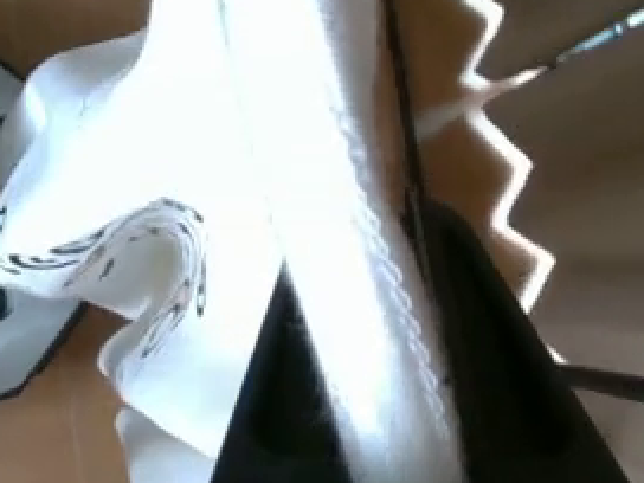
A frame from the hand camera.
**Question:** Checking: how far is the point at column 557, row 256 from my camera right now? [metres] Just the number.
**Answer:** 1.39

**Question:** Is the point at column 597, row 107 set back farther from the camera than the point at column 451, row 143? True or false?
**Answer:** False.

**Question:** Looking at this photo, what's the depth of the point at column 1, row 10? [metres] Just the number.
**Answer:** 1.24

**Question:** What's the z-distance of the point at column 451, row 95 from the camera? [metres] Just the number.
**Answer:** 1.43

